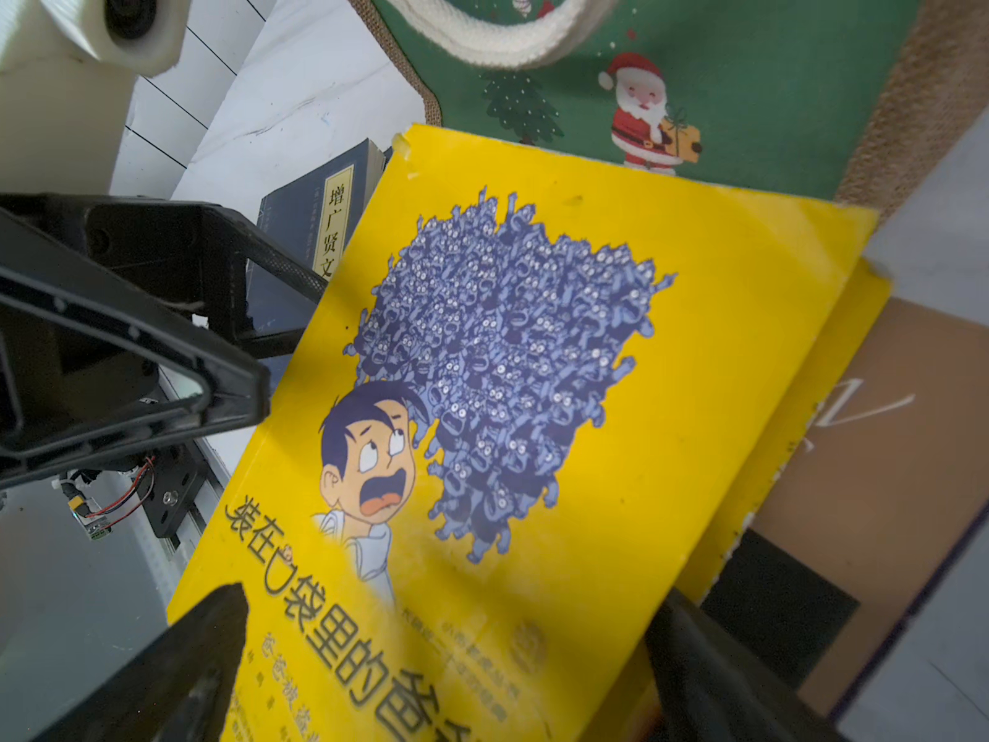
Is the gripper more to the left than the yellow book at 628,709 is? Return a boolean. True
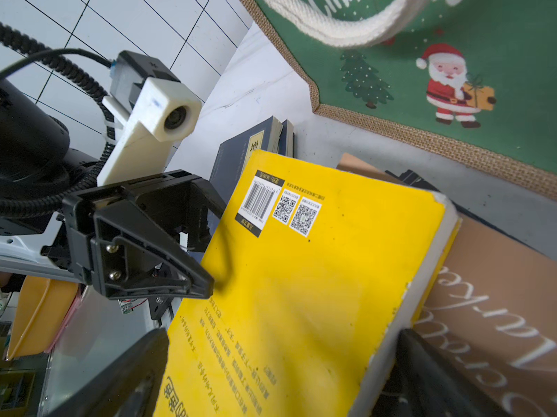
Is the gripper more to the left than the yellow-covered book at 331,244 is? Return a boolean. True
